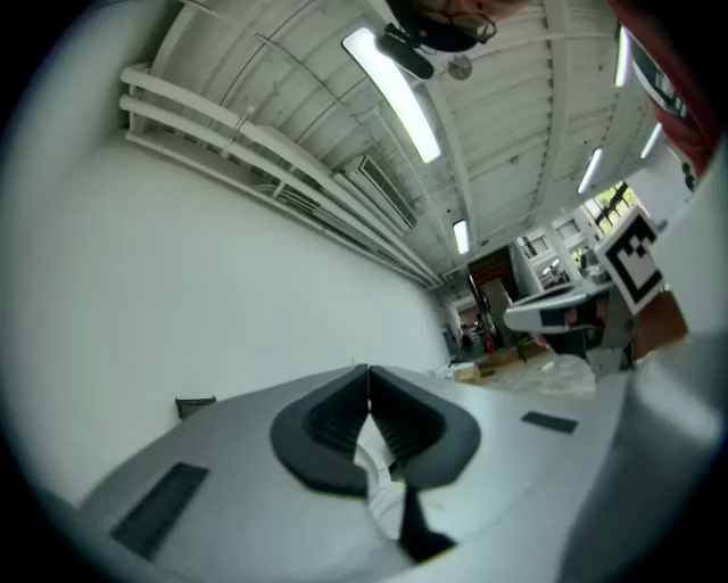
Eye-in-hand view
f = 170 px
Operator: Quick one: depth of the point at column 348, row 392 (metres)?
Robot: 0.084 metres
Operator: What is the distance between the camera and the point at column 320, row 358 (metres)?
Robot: 1.152 metres
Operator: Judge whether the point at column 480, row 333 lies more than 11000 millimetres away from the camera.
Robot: No
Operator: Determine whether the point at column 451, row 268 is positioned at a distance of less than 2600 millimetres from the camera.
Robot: No
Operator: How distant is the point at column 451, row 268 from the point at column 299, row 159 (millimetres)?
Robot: 4184 millimetres
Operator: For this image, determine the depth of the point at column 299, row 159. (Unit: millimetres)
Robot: 967 millimetres
